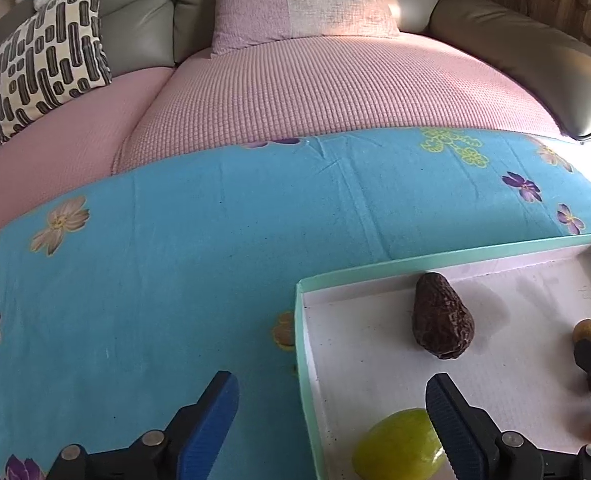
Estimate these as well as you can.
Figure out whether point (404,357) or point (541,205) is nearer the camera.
point (404,357)
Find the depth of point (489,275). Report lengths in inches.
7.6
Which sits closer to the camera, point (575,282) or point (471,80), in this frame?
point (575,282)
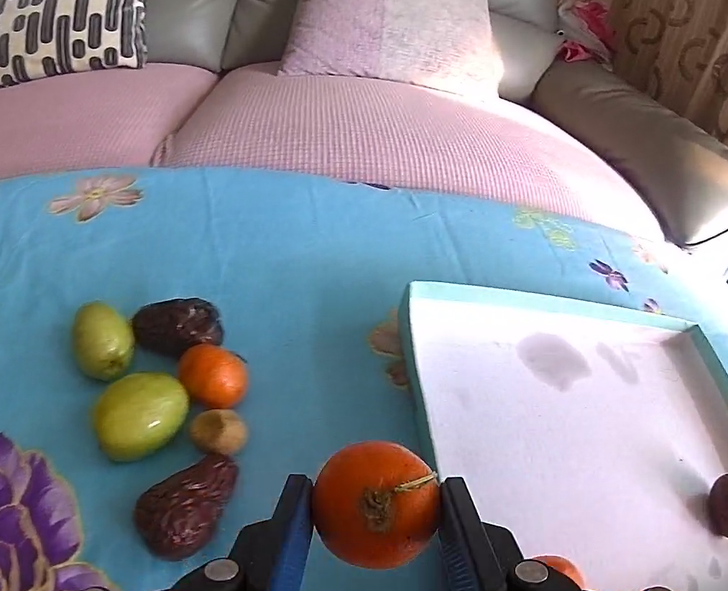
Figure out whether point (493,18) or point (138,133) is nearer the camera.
point (138,133)
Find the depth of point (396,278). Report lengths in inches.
12.6
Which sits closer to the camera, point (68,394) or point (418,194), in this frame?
point (68,394)
